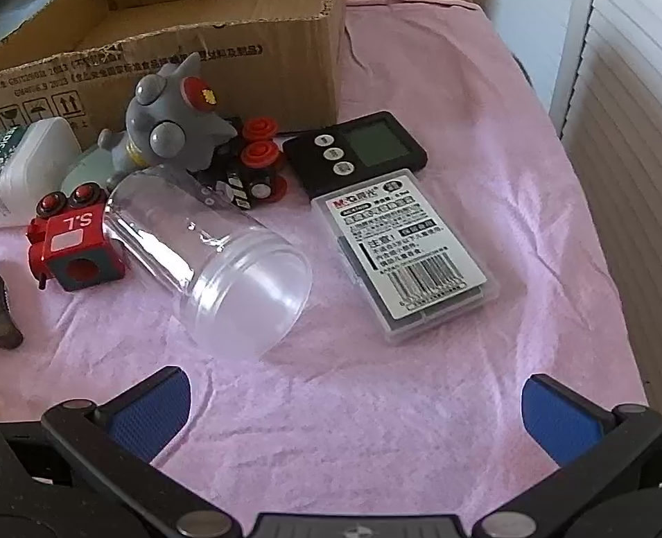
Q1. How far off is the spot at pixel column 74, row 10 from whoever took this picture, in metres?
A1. approximately 0.391m

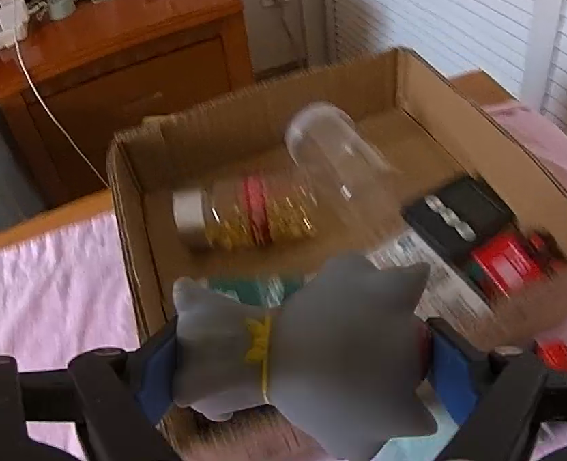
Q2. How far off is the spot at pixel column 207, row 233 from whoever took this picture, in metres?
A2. approximately 0.331m

